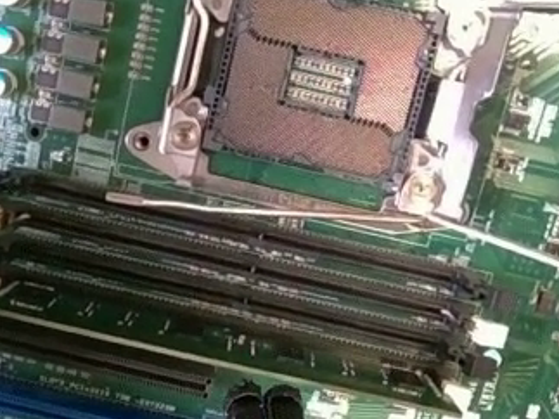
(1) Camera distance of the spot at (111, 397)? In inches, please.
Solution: Somewhere near 8.4 in.
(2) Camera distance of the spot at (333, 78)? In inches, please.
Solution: Somewhere near 7.8 in.
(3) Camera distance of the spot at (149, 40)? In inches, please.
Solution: Somewhere near 7.6 in.
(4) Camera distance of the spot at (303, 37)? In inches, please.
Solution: Somewhere near 7.7 in.
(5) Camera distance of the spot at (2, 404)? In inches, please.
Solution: Somewhere near 7.9 in.
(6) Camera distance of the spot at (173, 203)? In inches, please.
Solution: Somewhere near 7.2 in.
